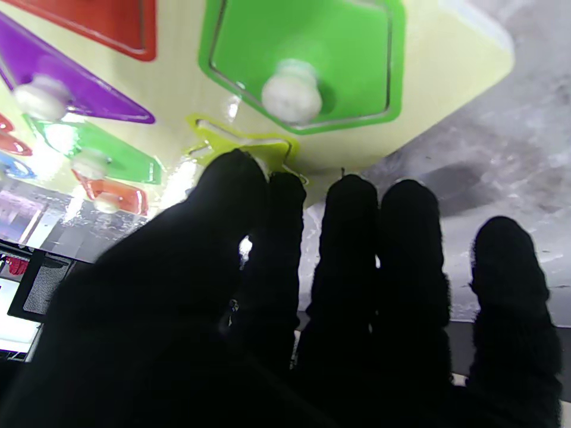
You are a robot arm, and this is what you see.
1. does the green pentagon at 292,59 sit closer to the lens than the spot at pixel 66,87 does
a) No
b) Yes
b
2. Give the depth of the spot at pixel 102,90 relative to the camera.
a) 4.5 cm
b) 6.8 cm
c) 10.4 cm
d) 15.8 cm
c
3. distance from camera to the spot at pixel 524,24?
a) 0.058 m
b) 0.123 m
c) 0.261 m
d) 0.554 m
a
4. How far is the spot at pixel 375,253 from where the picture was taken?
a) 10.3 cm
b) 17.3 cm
a
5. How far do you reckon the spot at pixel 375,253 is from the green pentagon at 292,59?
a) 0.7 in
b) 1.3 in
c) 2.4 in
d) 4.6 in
c
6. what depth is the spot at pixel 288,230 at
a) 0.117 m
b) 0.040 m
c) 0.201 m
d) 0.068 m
a
